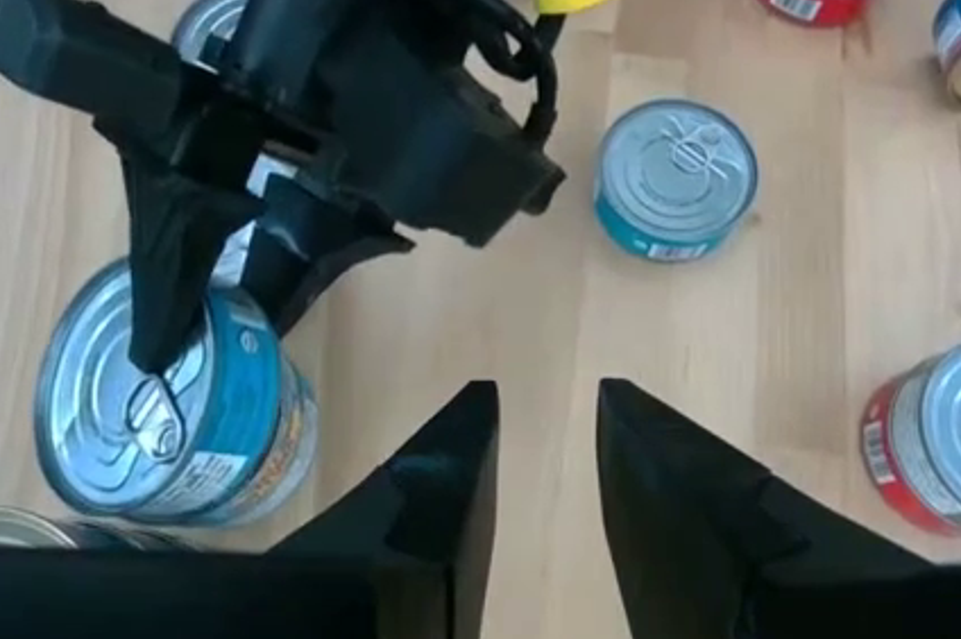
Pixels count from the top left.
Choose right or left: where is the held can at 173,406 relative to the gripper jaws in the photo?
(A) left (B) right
A
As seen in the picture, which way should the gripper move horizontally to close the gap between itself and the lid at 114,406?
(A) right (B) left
B
